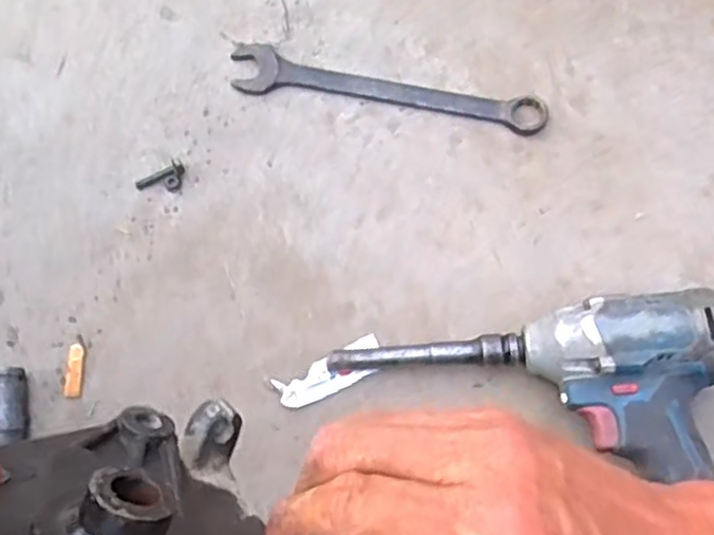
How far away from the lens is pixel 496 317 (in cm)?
52.8

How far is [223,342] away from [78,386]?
4.08 inches

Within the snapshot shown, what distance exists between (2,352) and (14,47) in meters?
0.246

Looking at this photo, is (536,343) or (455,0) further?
(455,0)

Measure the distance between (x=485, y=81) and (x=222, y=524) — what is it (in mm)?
418

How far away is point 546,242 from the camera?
54.2 centimetres

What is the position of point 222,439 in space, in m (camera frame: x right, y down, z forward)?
(-0.056, 0.072, 0.312)

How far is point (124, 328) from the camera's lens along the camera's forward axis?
52.9cm

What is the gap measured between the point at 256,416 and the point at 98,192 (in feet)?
0.679

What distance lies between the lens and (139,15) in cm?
59.5

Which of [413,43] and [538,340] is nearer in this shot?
[538,340]

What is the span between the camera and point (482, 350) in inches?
19.38

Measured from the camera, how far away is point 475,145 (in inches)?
22.06

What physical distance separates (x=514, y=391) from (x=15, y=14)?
491 mm

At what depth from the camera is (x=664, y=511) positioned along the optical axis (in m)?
0.252

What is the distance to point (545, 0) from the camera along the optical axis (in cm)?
59.7

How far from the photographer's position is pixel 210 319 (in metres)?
0.530

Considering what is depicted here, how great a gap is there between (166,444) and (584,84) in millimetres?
431

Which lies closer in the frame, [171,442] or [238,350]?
[171,442]

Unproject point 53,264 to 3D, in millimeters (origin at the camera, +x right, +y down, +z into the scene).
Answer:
(-223, -2, 542)

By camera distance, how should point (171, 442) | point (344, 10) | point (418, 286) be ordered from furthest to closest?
1. point (344, 10)
2. point (418, 286)
3. point (171, 442)

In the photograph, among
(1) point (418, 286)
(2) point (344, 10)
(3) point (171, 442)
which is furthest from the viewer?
(2) point (344, 10)

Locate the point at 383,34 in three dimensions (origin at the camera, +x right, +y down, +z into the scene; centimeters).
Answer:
(2.2, -18.8, 58.9)
